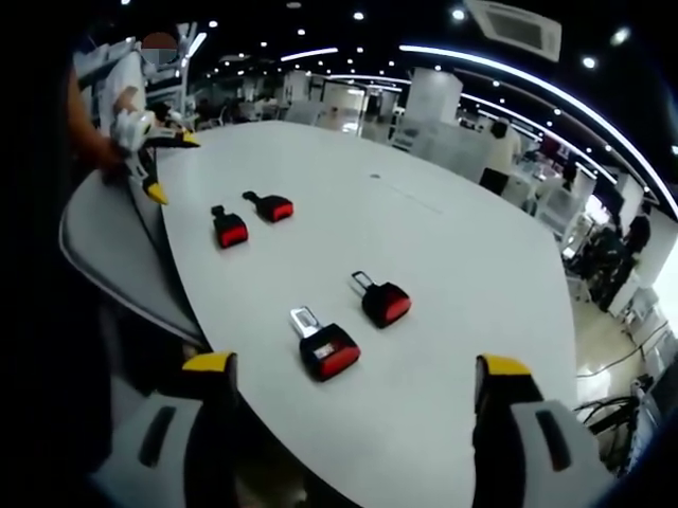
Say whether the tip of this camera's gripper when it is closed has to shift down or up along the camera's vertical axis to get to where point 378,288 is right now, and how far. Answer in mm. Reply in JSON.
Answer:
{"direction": "up", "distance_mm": 27}

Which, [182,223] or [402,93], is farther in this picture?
[402,93]

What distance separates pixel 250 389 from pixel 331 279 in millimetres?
181

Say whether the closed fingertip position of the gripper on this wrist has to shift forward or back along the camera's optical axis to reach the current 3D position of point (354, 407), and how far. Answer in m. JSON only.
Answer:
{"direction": "forward", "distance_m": 0.057}

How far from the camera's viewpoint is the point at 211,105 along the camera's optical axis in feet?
11.568

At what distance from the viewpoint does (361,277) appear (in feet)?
1.047

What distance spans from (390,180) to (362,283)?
1.606 feet

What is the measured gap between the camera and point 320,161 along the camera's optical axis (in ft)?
2.426

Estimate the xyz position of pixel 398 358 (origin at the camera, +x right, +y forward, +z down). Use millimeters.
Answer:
(59, 232, 111)

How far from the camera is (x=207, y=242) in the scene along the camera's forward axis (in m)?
0.328

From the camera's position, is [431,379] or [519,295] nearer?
[431,379]

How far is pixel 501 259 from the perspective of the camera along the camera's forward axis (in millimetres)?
436

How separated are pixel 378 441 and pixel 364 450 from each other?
1.6 cm

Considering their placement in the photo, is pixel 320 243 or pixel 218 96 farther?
pixel 218 96

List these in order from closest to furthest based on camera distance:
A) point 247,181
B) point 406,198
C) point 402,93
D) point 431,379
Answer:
1. point 431,379
2. point 247,181
3. point 406,198
4. point 402,93

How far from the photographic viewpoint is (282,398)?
179 millimetres

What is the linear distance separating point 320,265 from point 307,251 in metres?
0.037

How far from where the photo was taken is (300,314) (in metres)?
0.258

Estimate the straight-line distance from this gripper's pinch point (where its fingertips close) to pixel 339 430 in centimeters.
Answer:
10.2

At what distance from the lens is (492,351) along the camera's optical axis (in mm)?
247

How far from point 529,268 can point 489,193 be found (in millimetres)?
621

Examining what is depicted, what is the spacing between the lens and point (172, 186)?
48.2 cm

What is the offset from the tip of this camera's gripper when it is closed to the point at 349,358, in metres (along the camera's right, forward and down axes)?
(-0.001, 0.082, 0.035)

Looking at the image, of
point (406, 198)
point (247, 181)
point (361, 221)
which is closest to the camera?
point (361, 221)

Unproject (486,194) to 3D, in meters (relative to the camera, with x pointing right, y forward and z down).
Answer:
(0.649, 0.861, -0.306)

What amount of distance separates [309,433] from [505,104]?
6797 millimetres

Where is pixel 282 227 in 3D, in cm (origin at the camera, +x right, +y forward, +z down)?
(-11.6, 39.2, -6.0)
